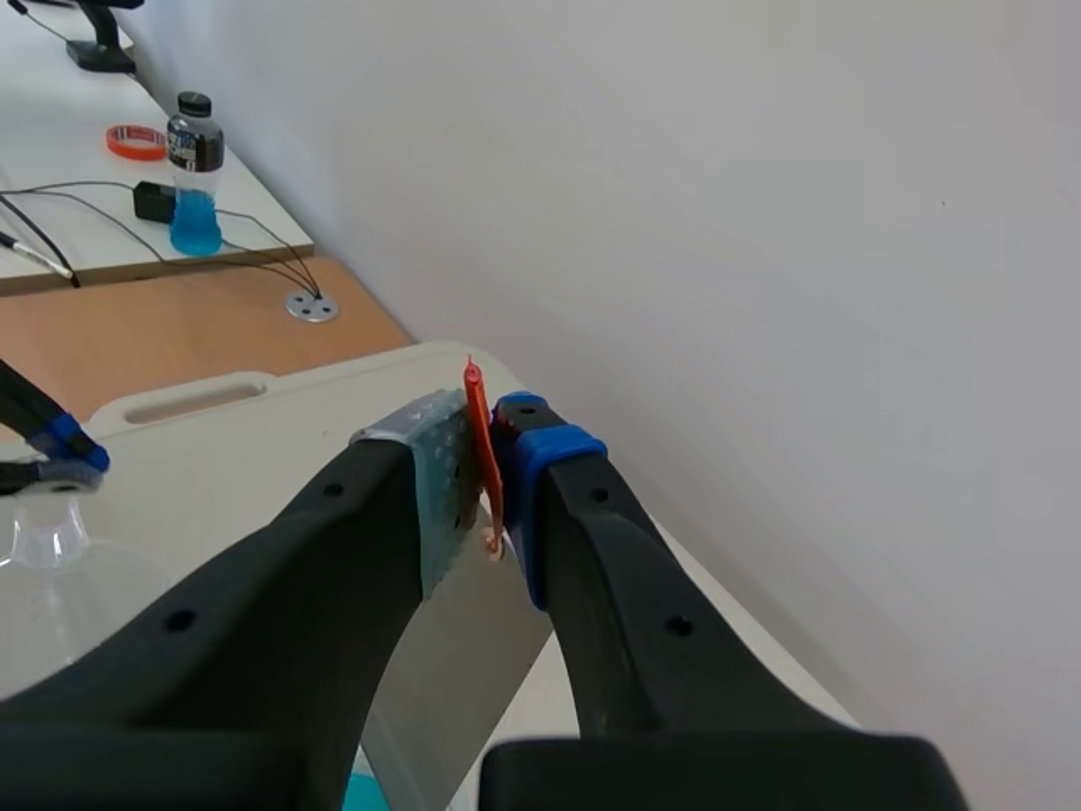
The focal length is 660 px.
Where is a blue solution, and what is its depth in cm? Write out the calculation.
Position in the image: (193, 228)
Edges: (195, 191), (195, 255)
Size in the image = 255 − 191 = 64 px
Actual size ≈ 9.2 cm
Distance = focal length × actual size / size in the image = 660 × 9.2 / 64 = 94.9 cm
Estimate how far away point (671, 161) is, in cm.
62.2
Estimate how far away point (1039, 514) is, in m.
0.488
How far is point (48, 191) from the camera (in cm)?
95.7
